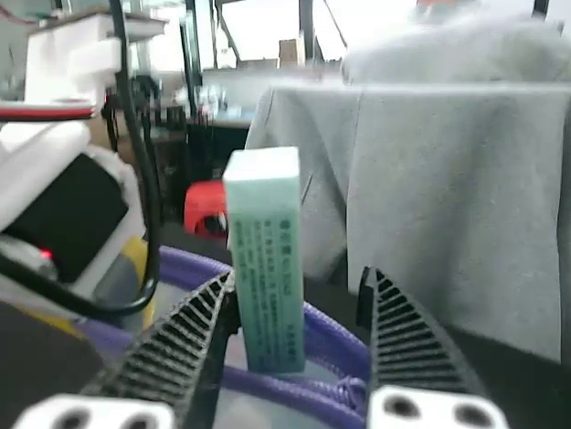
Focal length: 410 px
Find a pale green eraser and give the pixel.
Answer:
(263, 258)
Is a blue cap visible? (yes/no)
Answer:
no
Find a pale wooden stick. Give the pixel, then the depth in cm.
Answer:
not in frame
